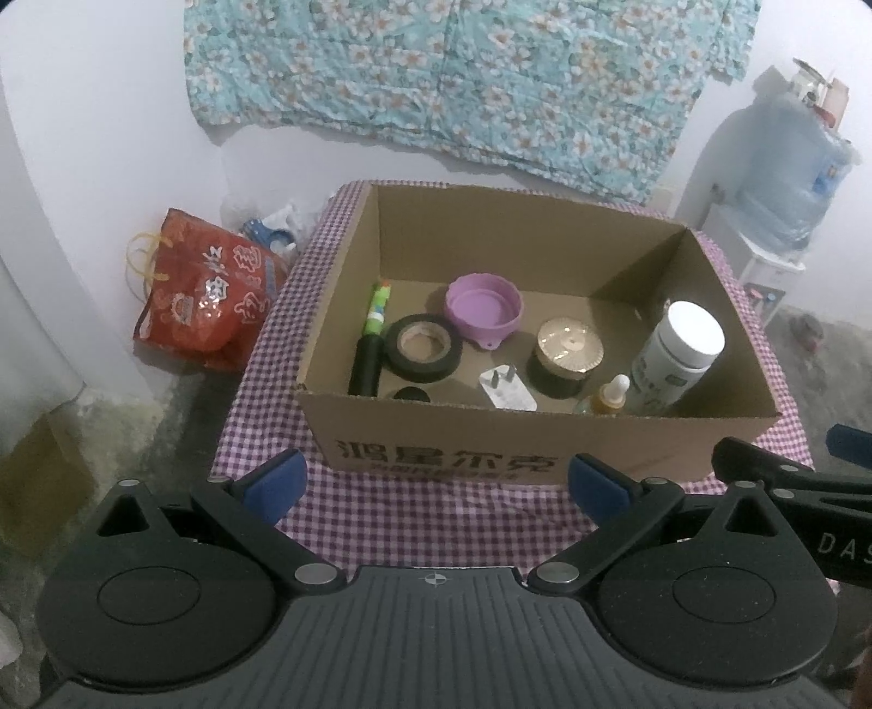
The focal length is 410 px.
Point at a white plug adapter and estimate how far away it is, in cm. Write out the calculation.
Pixel: (507, 390)
Opposite edges: (491, 402), (523, 382)
Apparent span = √((523 − 491)² + (402 − 382)²) = 38 px
True span ≈ 2.6 cm
Depth = focal length × true span / apparent span = 410 × 2.6 / 38 = 28.1 cm
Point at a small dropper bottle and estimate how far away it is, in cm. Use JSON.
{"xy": [611, 401], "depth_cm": 22.5}
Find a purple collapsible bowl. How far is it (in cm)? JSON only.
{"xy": [483, 308], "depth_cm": 36.6}
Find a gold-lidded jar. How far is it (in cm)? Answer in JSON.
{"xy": [564, 355], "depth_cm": 29.9}
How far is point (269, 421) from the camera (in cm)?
29.9
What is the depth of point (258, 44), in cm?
66.1
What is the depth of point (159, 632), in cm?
3.8
